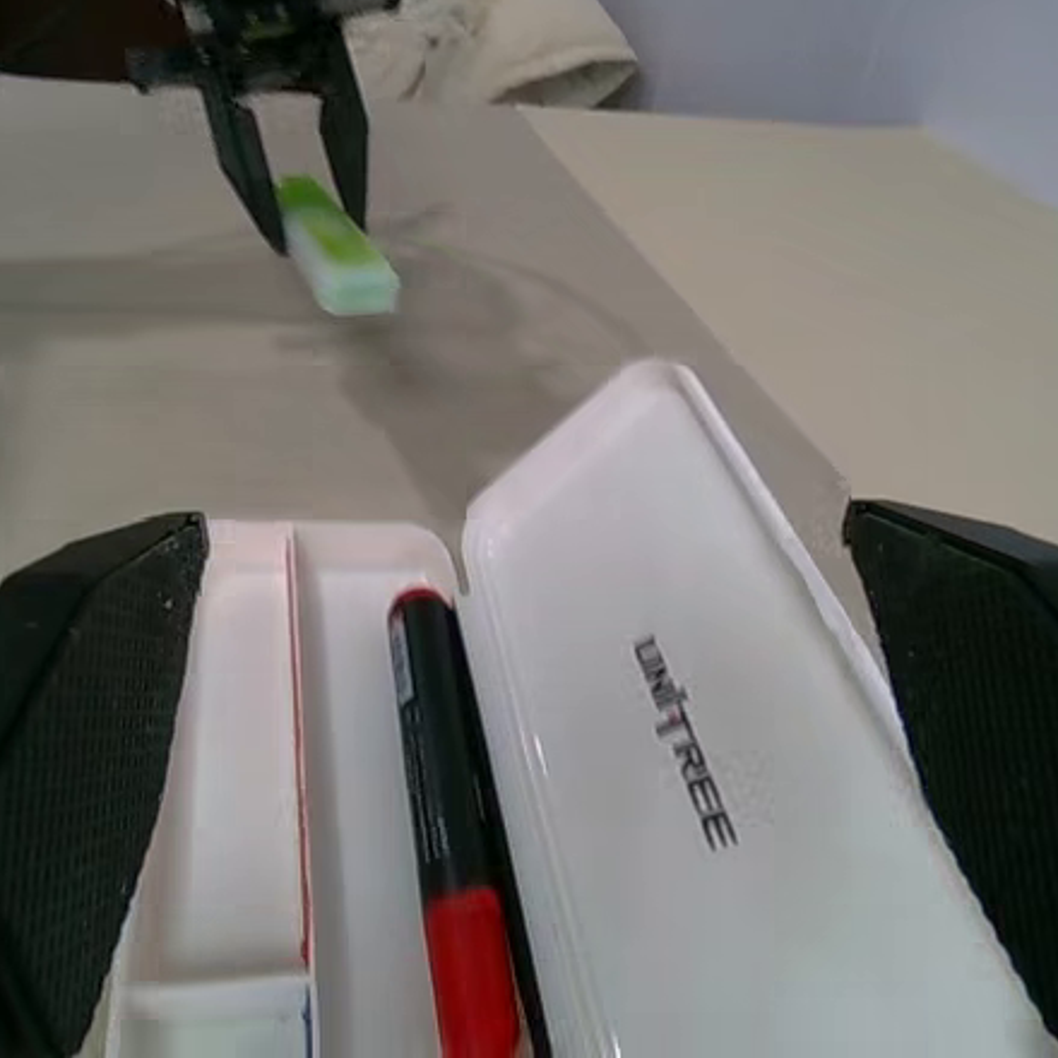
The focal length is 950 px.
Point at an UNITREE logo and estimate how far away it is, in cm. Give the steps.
Position in the image: (672, 732)
Edge pixels: (645, 637), (718, 848)
Size in pixels = sqrt((718 - 645)^2 + (848 - 637)^2) = 223 px
Real size: about 5.0 cm
Depth = focal length * real size / size in pixels = 950 * 5.0 / 223 = 21.3 cm
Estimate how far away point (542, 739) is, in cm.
23.3
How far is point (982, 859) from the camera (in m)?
0.076
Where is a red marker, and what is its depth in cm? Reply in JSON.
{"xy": [474, 1003], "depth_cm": 19.0}
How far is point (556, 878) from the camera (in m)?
0.211
